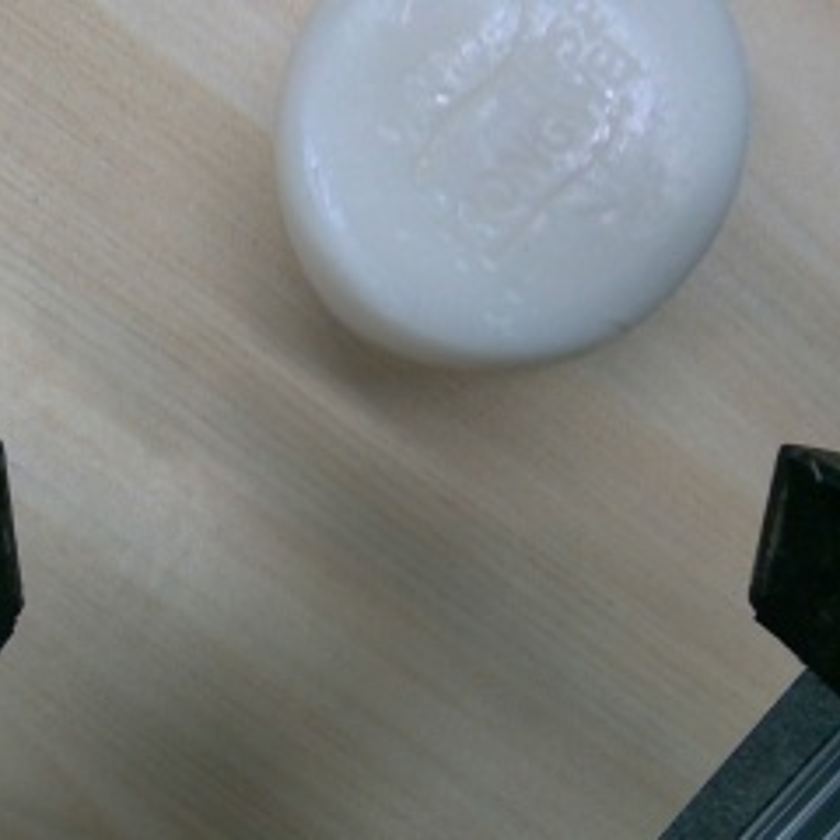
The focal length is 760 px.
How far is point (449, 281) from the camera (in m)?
0.101
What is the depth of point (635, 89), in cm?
9.9
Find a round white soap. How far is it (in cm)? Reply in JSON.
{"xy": [512, 134], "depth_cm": 10.0}
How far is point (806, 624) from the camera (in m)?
0.082
